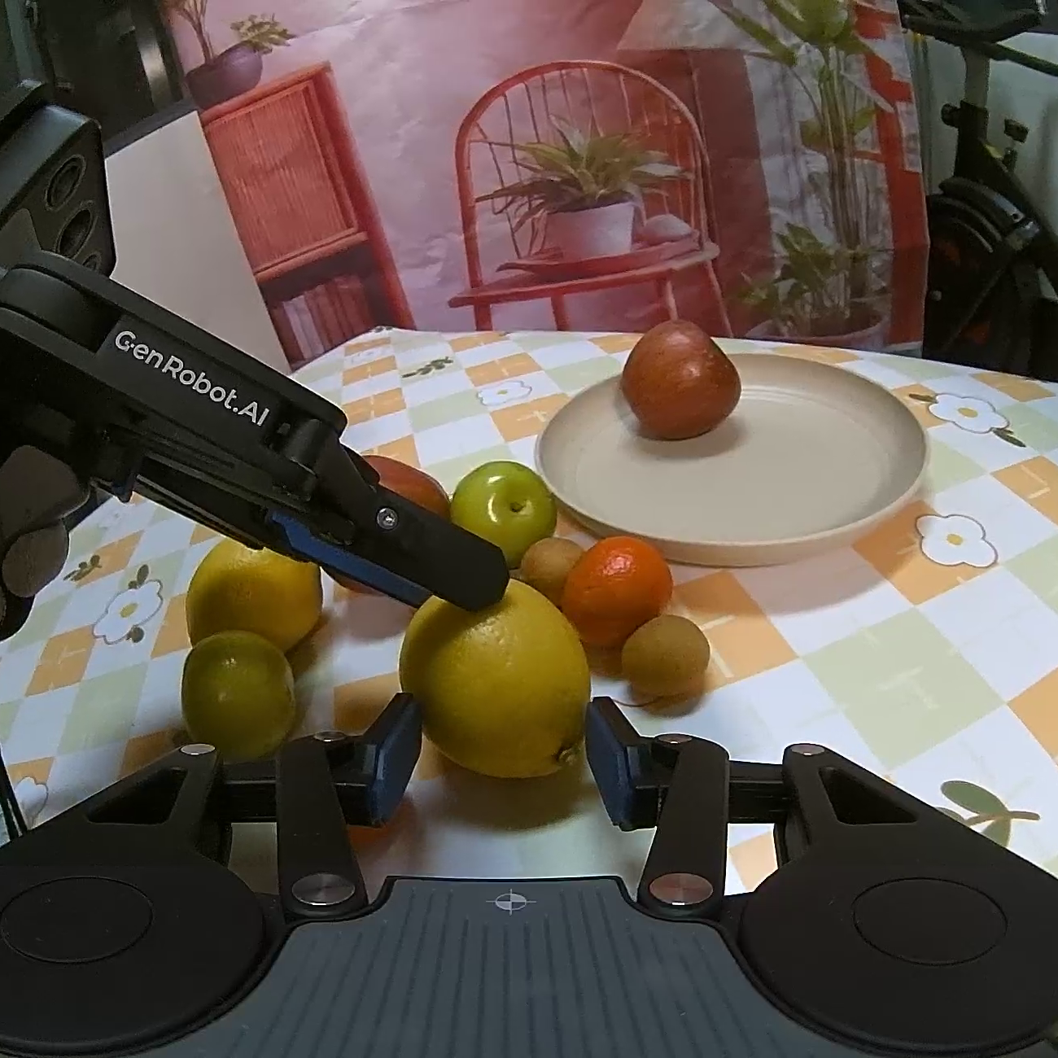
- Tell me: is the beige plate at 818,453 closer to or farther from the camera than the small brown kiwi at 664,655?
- Farther.
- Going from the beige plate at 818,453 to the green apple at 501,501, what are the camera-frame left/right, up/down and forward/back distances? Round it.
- Left: 16 centimeters; down: 3 centimeters; back: 3 centimeters.
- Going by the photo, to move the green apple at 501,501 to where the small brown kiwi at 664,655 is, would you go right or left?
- Right.
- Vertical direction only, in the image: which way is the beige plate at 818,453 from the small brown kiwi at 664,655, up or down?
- Up.
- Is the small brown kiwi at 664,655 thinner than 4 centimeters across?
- Yep.
